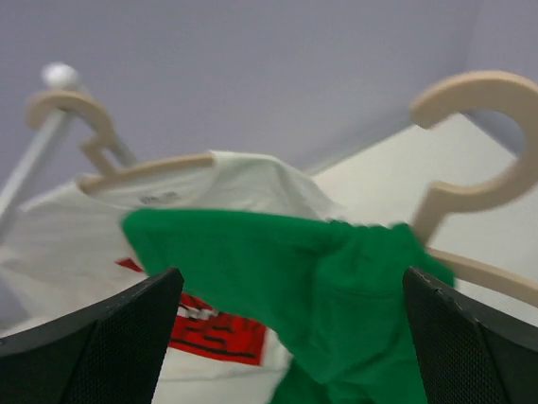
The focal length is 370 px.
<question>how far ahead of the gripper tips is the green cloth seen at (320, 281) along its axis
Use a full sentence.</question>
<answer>Only counting the approach direction, the green cloth is forward of the fingertip plane by 5.5 cm.</answer>
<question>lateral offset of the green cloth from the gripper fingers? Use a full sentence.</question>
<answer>Seen from the wrist camera, the green cloth is offset from the fingertips by 1.6 cm right.</answer>
